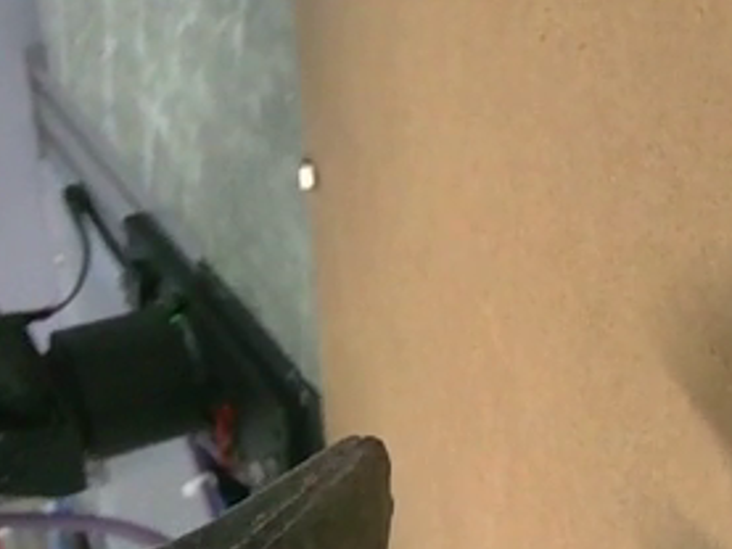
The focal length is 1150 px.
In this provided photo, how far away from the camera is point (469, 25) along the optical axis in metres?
0.213

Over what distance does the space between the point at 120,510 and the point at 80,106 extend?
238 millimetres

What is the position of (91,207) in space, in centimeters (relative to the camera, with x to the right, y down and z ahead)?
(-15.2, -3.8, 71.9)

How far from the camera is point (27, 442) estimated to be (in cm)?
50.7

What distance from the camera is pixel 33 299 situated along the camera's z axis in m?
0.856

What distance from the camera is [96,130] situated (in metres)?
0.685

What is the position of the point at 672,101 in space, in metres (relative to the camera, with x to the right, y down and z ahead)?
(0.039, -0.022, 0.142)

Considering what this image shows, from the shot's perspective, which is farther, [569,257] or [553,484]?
[553,484]

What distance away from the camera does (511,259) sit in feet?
0.686

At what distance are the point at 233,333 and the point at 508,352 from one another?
32.1 cm

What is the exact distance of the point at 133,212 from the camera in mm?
652

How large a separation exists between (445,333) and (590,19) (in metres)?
0.112

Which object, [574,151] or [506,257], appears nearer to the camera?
[574,151]

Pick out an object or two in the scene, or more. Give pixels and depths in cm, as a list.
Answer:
- board [582,167]: 17.2 cm

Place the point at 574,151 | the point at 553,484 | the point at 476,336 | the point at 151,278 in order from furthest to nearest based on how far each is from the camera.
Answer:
the point at 151,278, the point at 476,336, the point at 553,484, the point at 574,151

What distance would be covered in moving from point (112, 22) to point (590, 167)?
18.60 inches

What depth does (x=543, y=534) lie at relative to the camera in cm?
21.9

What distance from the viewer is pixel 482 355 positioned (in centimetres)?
23.8
